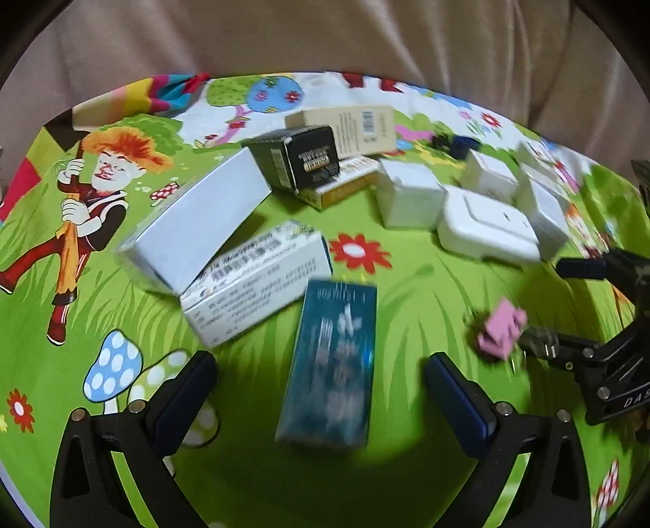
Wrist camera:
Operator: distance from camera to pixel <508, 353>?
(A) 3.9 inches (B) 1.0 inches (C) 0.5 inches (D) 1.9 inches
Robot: A
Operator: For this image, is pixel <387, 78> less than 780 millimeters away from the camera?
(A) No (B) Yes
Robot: B
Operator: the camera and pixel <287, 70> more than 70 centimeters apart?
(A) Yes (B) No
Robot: B
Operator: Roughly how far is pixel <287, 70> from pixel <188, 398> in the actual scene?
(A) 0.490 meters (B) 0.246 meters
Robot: A
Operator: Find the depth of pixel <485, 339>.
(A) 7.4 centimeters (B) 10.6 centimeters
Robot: B
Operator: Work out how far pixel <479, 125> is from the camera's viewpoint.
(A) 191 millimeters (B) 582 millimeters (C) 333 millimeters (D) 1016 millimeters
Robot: C
